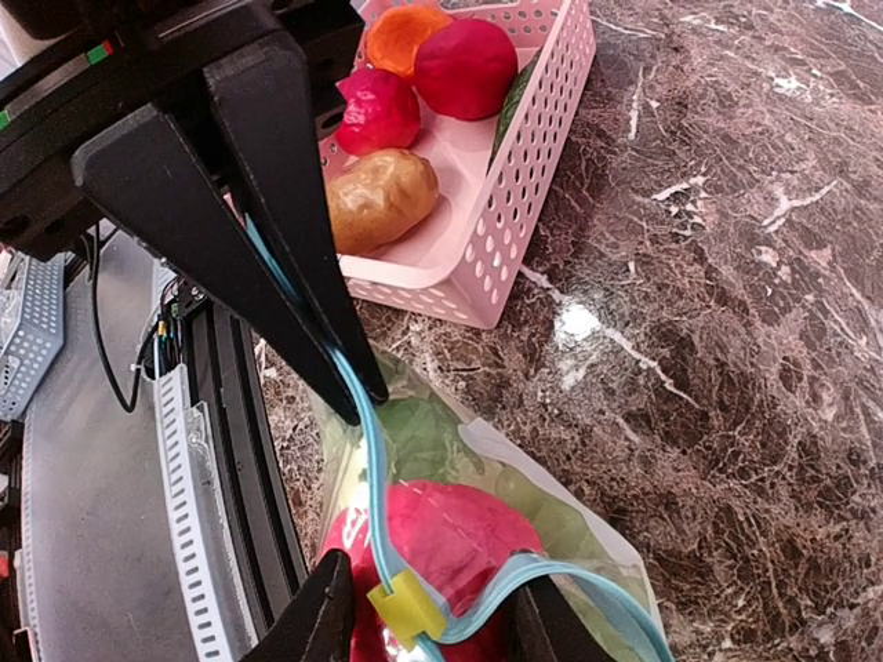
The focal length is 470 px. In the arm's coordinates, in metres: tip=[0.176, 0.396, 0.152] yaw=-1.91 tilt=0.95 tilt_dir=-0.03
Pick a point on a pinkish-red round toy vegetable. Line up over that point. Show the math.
Pinkish-red round toy vegetable: pixel (467, 62)
Where the gripper would land: (430, 571)
Offset right in the picture ≈ -0.007 m, ignoring height (the point only appears right of the landing spot because of the viewpoint)
Offset up in the picture ≈ 0.305 m
Picture right, in the arm's axes = (cos(yaw), sin(yaw)) = (cos(-1.91), sin(-1.91)) = (-0.333, -0.943)
Picture up, in the arm's axes = (-sin(yaw), cos(yaw)) = (0.943, -0.333)
Move = offset right × picture right + offset up × picture up = -0.007 × (-0.333, -0.943) + 0.305 × (0.943, -0.333) = (0.290, -0.095) m
Target = tip + move = (0.176, 0.396) + (0.290, -0.095) = (0.466, 0.301) m
Distance to move = √(0.290² + (-0.095)²) = 0.305 m
Lined up before moving (within 0.02 m)? 0.305 ≥ 0.02, so no
